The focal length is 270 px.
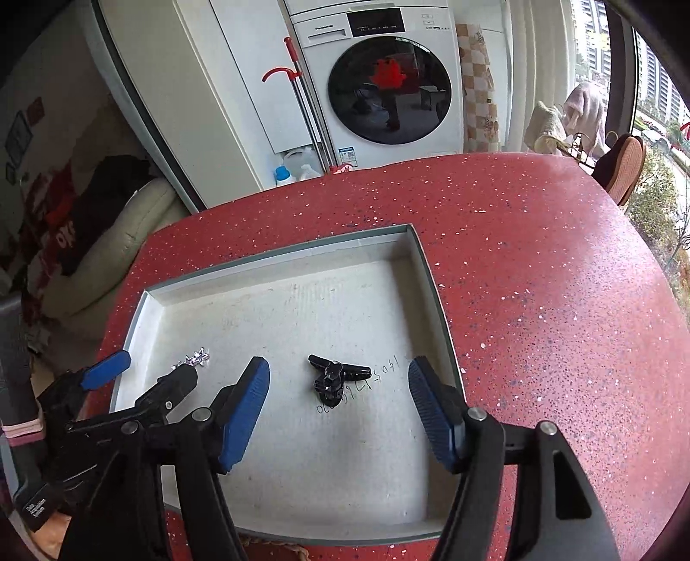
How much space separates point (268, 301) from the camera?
0.762 feet

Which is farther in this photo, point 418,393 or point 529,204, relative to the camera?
point 529,204

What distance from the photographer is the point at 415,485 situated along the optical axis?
0.12 metres

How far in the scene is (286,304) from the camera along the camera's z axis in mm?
225

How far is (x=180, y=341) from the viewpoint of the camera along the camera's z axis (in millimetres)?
233

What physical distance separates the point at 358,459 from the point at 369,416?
0.03 metres

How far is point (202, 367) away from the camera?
0.682 ft

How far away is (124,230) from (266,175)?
0.58 metres

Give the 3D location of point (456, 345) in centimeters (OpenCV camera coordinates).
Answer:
(8.5, 3.6, 17.2)

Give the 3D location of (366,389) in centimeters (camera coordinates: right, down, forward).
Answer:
(1.9, 6.2, 16.8)

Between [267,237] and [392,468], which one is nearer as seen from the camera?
[392,468]

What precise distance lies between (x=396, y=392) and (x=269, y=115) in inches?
45.71

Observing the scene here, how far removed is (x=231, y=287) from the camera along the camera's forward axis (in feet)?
0.82

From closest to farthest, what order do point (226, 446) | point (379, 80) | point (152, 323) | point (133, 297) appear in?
point (226, 446), point (152, 323), point (133, 297), point (379, 80)

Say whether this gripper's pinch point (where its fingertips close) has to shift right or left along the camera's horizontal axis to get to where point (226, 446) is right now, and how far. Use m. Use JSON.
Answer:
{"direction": "left", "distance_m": 0.035}

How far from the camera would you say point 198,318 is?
244 millimetres

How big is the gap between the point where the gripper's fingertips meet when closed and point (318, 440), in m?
0.07

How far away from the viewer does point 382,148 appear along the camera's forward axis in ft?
3.34

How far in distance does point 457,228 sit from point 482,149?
1.15 meters

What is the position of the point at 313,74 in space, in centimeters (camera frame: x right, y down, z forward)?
(-8.9, -83.0, 74.1)

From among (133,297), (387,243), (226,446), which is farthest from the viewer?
(133,297)

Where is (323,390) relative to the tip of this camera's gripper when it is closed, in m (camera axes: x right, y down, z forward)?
(-0.010, 0.025, 0.035)

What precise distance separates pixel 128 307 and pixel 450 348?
16.14 inches

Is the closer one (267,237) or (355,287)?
(355,287)

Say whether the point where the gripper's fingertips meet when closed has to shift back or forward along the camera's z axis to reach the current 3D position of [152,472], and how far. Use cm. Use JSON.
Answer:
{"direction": "back", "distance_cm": 7.4}

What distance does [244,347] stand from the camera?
0.21 m

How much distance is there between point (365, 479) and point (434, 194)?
0.28 metres
